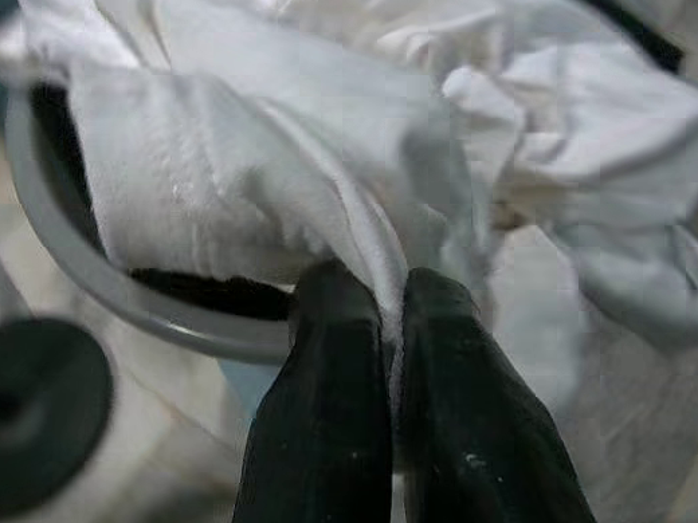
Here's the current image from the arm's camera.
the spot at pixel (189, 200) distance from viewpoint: 0.09 m
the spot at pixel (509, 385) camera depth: 0.06 m
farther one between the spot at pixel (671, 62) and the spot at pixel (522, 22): the spot at pixel (671, 62)
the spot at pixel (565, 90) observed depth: 0.19 m
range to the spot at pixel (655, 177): 0.18 m
